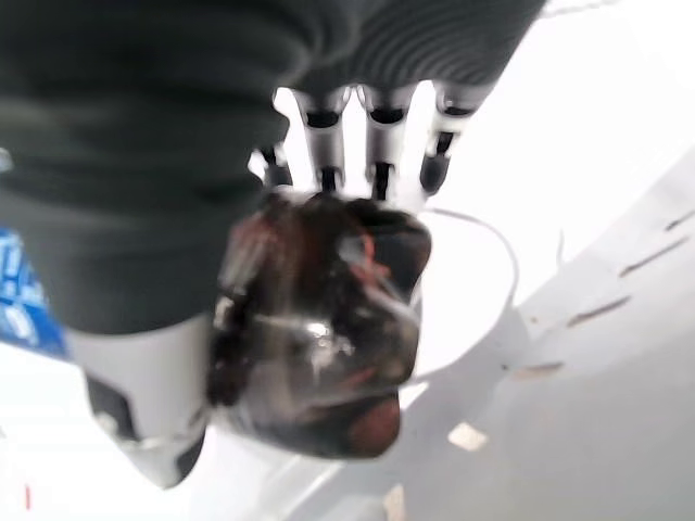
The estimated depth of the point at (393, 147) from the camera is fourteen centimetres.
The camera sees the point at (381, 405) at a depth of ten centimetres.
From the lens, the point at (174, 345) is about seven centimetres away.
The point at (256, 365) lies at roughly nine centimetres from the camera.
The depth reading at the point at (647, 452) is ten centimetres.
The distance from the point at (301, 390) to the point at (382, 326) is three centimetres.
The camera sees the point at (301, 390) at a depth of nine centimetres.
